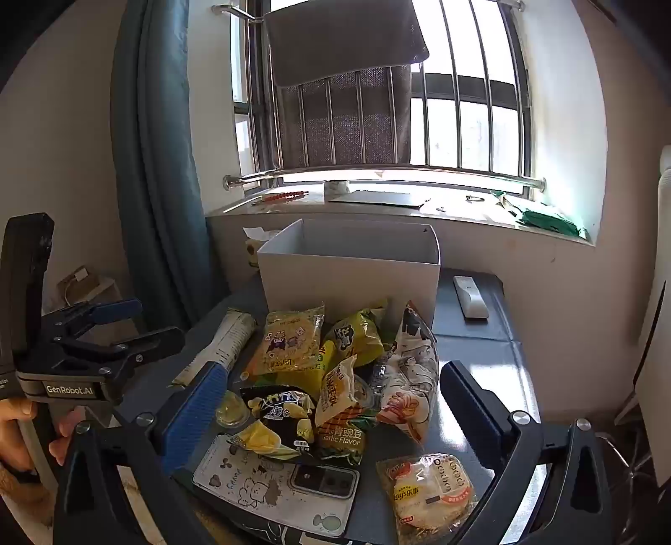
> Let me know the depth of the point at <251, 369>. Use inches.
roughly 12.9 in
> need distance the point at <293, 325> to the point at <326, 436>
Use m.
roughly 0.144 m
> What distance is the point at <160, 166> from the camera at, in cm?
roughly 56.4 cm
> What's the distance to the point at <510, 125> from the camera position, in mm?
roughly 657 mm
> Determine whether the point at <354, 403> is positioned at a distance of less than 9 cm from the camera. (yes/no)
no
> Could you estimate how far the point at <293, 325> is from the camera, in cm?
roughly 31.8 cm
